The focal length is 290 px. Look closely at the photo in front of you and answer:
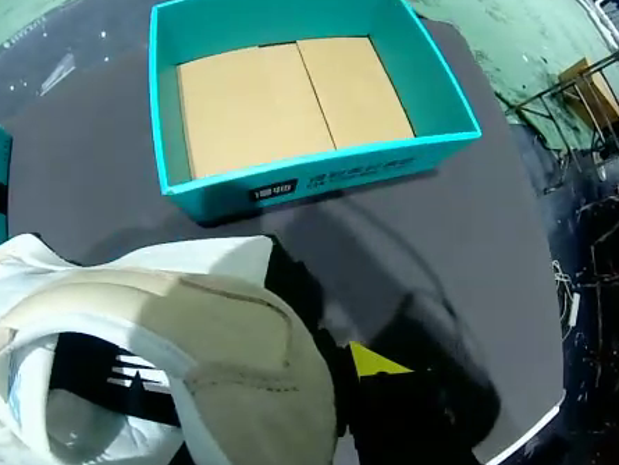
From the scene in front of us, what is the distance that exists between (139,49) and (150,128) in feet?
0.652

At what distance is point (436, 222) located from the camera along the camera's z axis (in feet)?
1.418

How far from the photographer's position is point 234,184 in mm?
274

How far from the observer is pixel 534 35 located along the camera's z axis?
1820mm

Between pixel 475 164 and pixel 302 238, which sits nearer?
pixel 302 238

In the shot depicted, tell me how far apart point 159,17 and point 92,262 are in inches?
14.18

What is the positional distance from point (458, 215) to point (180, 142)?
1.419ft

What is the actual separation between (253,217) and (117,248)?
20.8 centimetres

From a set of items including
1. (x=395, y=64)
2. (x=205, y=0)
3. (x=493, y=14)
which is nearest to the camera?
(x=205, y=0)

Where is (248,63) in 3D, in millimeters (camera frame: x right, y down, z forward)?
(-103, -279, 424)

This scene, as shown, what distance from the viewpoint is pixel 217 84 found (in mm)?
411

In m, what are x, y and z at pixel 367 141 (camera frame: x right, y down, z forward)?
(0.088, -0.139, 0.429)

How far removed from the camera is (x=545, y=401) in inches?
16.62

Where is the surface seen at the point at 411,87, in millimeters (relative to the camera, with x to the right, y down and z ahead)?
(159, -233, 410)

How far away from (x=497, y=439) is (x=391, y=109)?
2.197 ft

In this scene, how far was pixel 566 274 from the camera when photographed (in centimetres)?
140.1

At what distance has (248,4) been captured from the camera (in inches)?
13.15

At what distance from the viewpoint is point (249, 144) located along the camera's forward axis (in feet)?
1.327

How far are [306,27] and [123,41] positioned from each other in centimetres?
36.8

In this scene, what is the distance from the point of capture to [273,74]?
427 mm

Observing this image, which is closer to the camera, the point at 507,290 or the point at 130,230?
the point at 130,230

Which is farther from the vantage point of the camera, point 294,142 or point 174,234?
point 294,142

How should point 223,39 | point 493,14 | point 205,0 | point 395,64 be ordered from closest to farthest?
point 205,0, point 223,39, point 395,64, point 493,14
